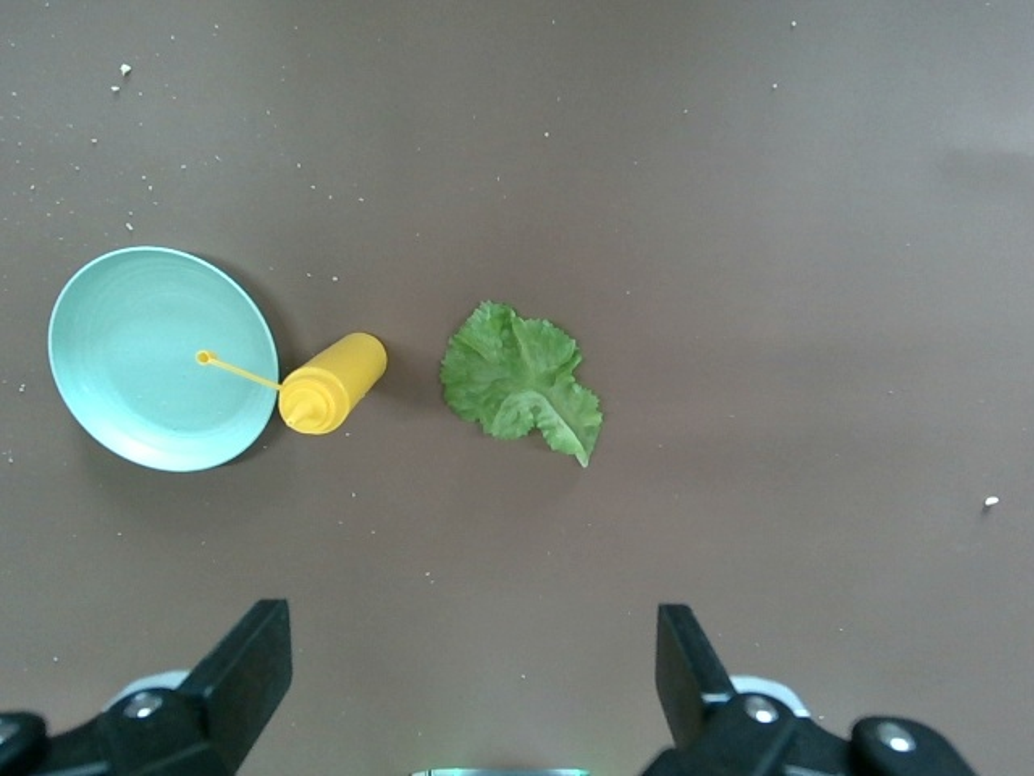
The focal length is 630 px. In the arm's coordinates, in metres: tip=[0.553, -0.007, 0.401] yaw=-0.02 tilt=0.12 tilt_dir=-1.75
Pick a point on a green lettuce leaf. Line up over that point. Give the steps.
Green lettuce leaf: at (508, 364)
Spot straight below the gripper: (512, 354)
Offset right in the image ≈ -0.005 m
Offset up in the image ≈ -0.009 m
Image right, in the arm's axes = (cos(yaw), sin(yaw)) = (cos(-0.02), sin(-0.02)) = (1.000, -0.020)
Image up, in the arm's axes = (-sin(yaw), cos(yaw)) = (0.020, 1.000)
Move = offset right × image right + offset up × image up = -0.005 × (1.000, -0.020) + (-0.009) × (0.020, 1.000) = (-0.005, -0.009) m
New position = tip + move = (0.553, -0.007) + (-0.005, -0.009) = (0.548, -0.016) m
Distance to move = √((-0.005)² + (-0.009)²) = 0.010 m
Lined up before the move (within 0.02 m)? 0.010 < 0.02, so yes
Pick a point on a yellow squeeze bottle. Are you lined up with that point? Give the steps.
Yellow squeeze bottle: at (320, 392)
Spot straight below the gripper: (512, 354)
Offset right in the image ≈ -0.124 m
Offset up in the image ≈ 0.002 m
Image right, in the arm's axes = (cos(yaw), sin(yaw)) = (cos(-0.02), sin(-0.02)) = (1.000, -0.020)
Image up, in the arm's axes = (-sin(yaw), cos(yaw)) = (0.020, 1.000)
Move = offset right × image right + offset up × image up = -0.124 × (1.000, -0.020) + 0.002 × (0.020, 1.000) = (-0.124, 0.004) m
New position = tip + move = (0.553, -0.007) + (-0.124, 0.004) = (0.429, -0.003) m
Distance to move = √((-0.124)² + 0.004²) = 0.124 m
Lined up (within 0.02 m)? 0.124 ≥ 0.02, so no
